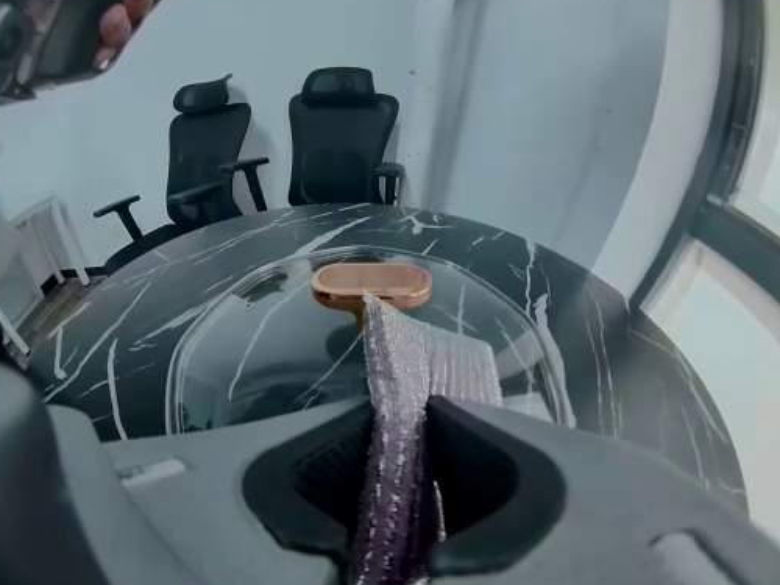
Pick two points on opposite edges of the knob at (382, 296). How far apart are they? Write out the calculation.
True size ≈ 6.7 cm
Edge pixels: (314, 296), (429, 296)
Size in pixels = 429 - 314 = 115 px
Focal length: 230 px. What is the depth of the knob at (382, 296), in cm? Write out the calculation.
Depth = focal length · true size / size in pixels = 230 · 6.7 / 115 = 13.4 cm
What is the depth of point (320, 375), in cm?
15.7
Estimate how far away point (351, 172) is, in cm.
104.4
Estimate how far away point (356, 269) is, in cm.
14.4
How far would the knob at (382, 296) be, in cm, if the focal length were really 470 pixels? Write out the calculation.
Depth = focal length · true size / size in pixels = 470 · 6.7 / 115 = 27.4 cm
